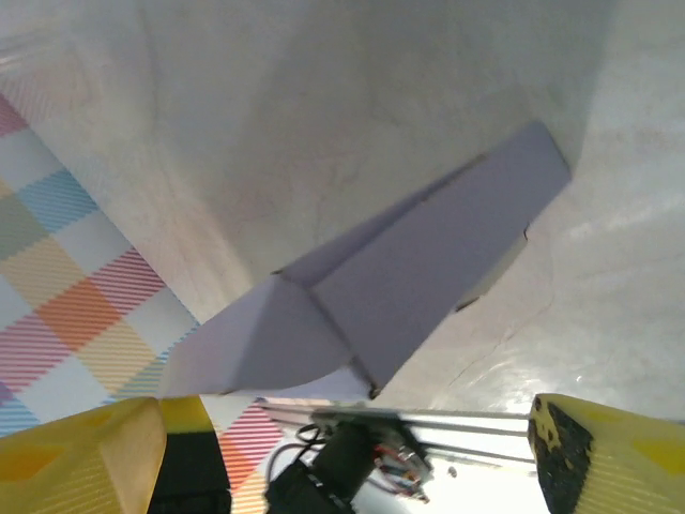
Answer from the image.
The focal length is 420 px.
How far is the spot at pixel <253, 314> from me, looking through this camera? Reply in plain English.
It's roughly 10.5 centimetres from the lens.

Say the depth of the spot at pixel <305, 376>. Reply in plain English.
Close to 9.7 centimetres.

When you look at this picture and think about how far things are from the camera, which would you say is nearer, the spot at pixel <52, 91> or the spot at pixel <511, 497>? Reply in plain English.
The closer one is the spot at pixel <511, 497>.

Camera-to-spot at pixel <226, 413> range? Reply in plain English.
73.9 centimetres from the camera.

What's the distance from my viewpoint to the spot at pixel <415, 438>? Reply in plain English.
The camera is 42.5 centimetres from the spot at pixel <415, 438>.

Quick check: how far is the spot at pixel <52, 91> from the spot at pixel <522, 442>? Reply in plain English.
It's about 61.6 centimetres.

Need depth of the spot at pixel <522, 442> from the camera. Reply in plain English.
30.8 centimetres from the camera.

